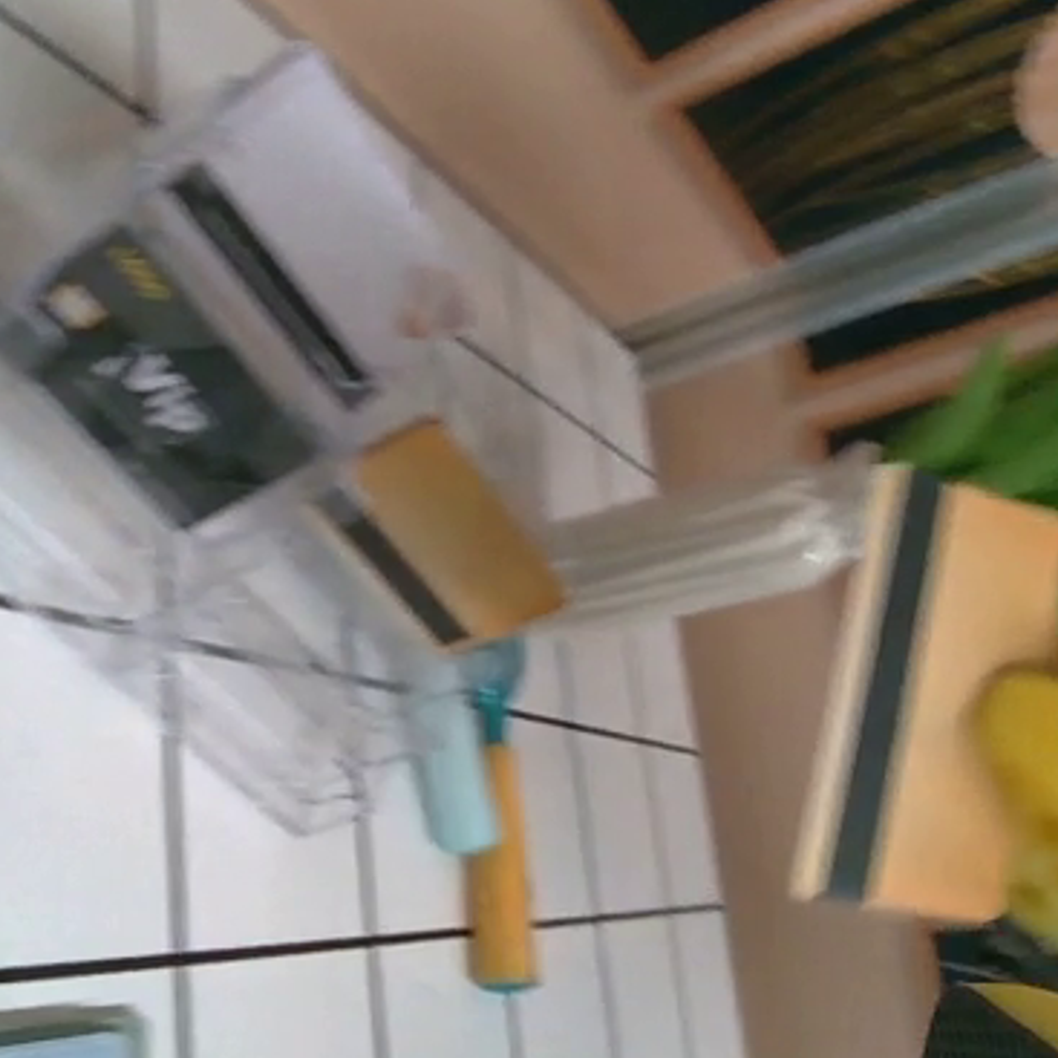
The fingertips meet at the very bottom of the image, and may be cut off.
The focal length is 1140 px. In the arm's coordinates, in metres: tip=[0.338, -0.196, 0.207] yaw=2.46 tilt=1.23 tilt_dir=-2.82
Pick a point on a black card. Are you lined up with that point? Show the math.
Black card: pixel (159, 387)
Where the gripper would land if lowered straight down: left of the image
Gap right in the image ≈ 0.092 m
Gap up in the image ≈ 0.182 m
Image right, in the arm's axes = (cos(yaw), sin(yaw)) = (cos(2.46), sin(2.46)) = (-0.777, 0.630)
Image up, in the arm's axes = (-sin(yaw), cos(yaw)) = (-0.630, -0.777)
Move = gap right × image right + gap up × image up = 0.092 × (-0.777, 0.630) + 0.182 × (-0.630, -0.777) = (-0.186, -0.083) m
Goal = tip + move = (0.338, -0.196) + (-0.186, -0.083) = (0.152, -0.279) m
Length of the move = √((-0.186)² + (-0.083)²) = 0.204 m
Lined up (within 0.02 m)? 0.204 ≥ 0.02, so no
